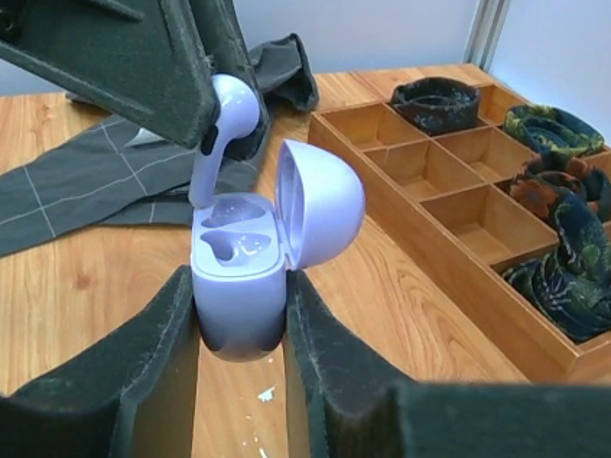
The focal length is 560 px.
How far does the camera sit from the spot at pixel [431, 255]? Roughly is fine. 47cm
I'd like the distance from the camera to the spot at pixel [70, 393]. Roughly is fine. 7cm
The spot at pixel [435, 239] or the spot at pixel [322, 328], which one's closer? the spot at pixel [322, 328]
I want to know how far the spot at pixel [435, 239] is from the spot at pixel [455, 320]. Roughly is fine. 7cm
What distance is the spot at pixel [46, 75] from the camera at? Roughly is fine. 14cm
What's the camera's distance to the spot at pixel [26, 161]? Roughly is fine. 55cm
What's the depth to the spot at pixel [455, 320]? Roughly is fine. 45cm
